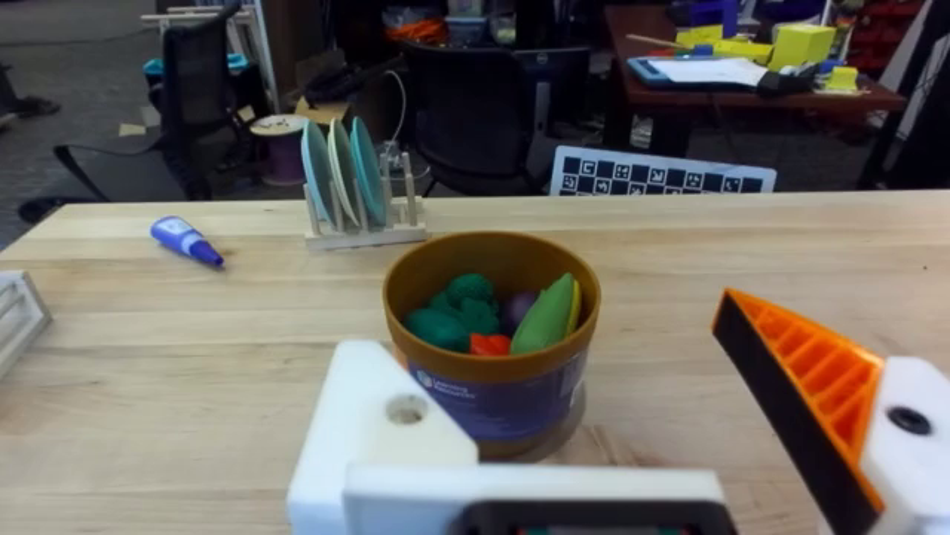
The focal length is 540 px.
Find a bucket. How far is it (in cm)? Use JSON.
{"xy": [509, 396], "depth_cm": 30.5}
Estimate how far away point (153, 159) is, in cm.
149.6
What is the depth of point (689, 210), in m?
0.637
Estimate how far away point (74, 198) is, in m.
1.474
